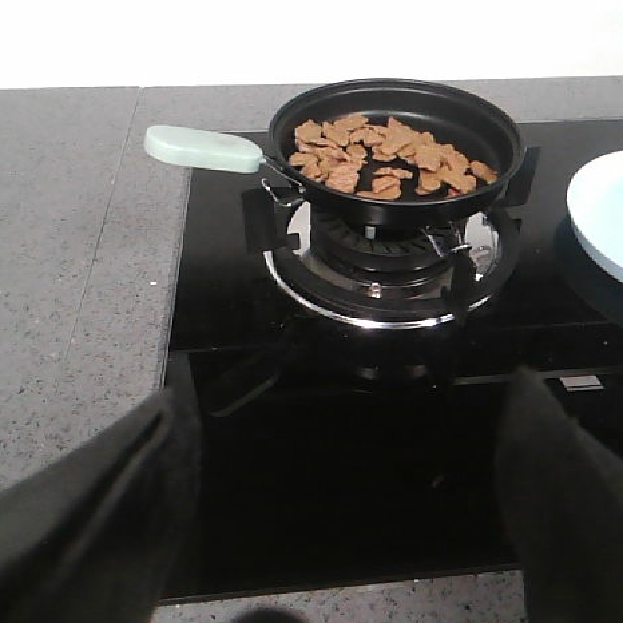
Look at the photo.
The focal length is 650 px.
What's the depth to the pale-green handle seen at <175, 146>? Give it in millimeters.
I'd estimate 342 mm.
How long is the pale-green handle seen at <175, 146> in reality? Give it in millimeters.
around 63 mm
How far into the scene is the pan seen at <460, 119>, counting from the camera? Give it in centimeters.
Close to 46.6 cm.
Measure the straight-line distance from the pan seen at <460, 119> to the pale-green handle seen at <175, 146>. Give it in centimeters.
Around 21.3 cm.
